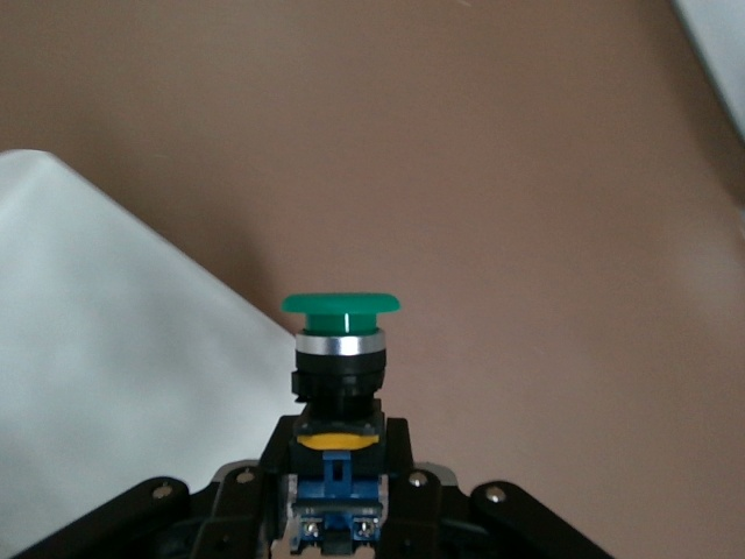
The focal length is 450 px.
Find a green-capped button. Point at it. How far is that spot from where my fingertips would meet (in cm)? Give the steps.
Where the fingertips would meet: at (345, 445), depth: about 16.4 cm
Green-capped button: at (332, 313), depth: about 13.5 cm
Ahead = object depth - fingertip depth = 13.5 - 16.4 = -2.9 cm
Right of the fingertips: about -0.2 cm
Down from the fingertips: about -5.0 cm
Straight-line distance = sqrt(ahead^2 + right^2 + down^2) = sqrt((-2.9)^2 + (-0.2)^2 + (-5.0)^2) = 5.8 cm
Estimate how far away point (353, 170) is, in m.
0.395
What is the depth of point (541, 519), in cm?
10.0
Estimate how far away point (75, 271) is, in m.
0.287
